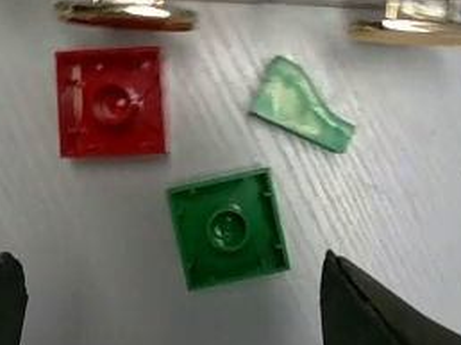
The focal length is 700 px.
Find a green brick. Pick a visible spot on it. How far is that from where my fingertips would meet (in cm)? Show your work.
Where the fingertips would meet: pixel (170, 271), depth ≈ 14.9 cm
Green brick: pixel (226, 217), depth ≈ 21.4 cm
Forward = object depth − fingertip depth = 21.4 − 14.9 = 6.5 cm
Right of the fingertips ≈ 1.4 cm
Down from the fingertips ≈ -0.9 cm
Straight-line distance = √(forward² + right² + down²) = √(6.5² + 1.4² + (-0.9)²) = 6.7 cm
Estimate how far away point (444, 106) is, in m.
0.23
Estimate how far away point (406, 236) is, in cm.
23.2
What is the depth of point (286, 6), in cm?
22.7
